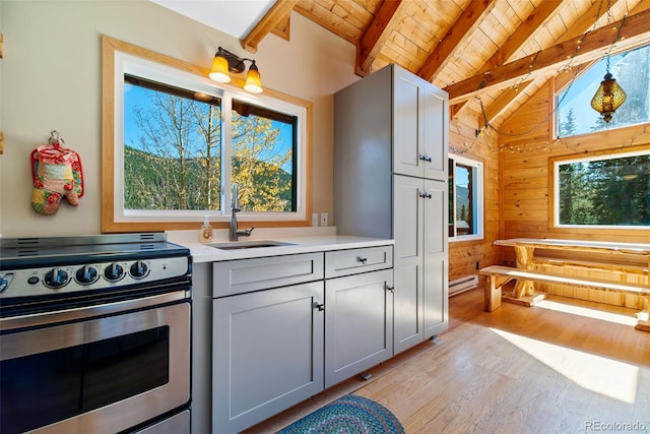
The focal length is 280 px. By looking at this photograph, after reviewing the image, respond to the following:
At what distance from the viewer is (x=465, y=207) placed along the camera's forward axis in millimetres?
4473

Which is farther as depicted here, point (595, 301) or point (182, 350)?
point (595, 301)

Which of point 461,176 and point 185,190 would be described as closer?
point 185,190

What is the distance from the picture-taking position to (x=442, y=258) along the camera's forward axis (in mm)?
2543

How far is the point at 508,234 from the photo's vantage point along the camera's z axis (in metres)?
4.92

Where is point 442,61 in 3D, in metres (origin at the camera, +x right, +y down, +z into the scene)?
(1.32, -1.74, 3.18)

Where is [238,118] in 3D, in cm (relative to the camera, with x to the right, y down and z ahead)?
(-66, -74, 214)

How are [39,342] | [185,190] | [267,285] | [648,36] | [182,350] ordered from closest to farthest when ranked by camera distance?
[39,342]
[182,350]
[267,285]
[185,190]
[648,36]

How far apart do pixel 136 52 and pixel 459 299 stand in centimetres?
417

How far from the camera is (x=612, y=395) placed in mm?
1780

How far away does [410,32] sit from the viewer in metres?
2.96

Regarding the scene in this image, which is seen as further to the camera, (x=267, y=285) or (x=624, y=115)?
(x=624, y=115)

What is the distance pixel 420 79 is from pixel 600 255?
3.83m

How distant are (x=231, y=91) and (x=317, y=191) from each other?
1.01 meters

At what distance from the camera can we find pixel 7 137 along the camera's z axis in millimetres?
1341

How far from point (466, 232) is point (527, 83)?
2.33m

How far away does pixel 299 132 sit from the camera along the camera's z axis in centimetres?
241

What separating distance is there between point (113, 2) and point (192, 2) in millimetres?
415

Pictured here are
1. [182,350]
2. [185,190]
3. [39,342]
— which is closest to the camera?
[39,342]

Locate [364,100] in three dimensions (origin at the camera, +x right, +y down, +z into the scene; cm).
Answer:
(32, -95, 232)

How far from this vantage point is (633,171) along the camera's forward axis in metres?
3.74

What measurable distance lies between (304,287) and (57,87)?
1.64m

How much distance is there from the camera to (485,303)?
337 cm
